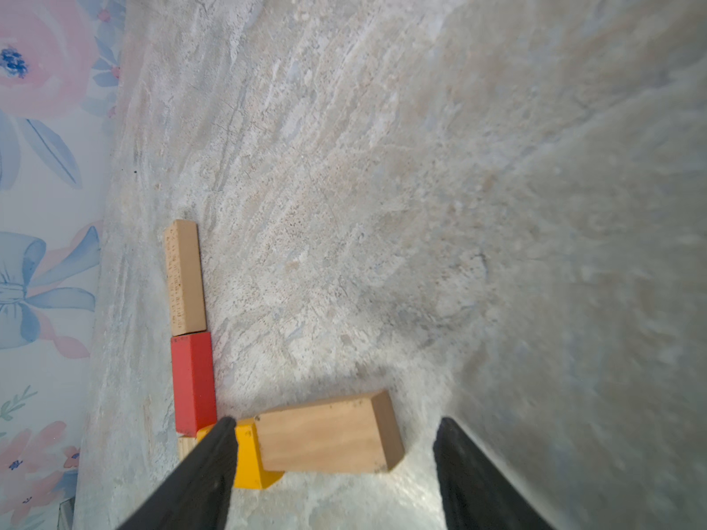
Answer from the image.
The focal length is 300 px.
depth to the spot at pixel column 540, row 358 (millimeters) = 93
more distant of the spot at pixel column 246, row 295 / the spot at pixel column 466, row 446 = spot at pixel column 246, row 295
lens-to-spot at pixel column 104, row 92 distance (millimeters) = 378
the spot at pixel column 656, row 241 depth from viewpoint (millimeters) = 80
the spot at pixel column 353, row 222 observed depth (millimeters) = 135
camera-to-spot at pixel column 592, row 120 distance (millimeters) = 88
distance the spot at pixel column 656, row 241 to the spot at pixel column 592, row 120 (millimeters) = 35
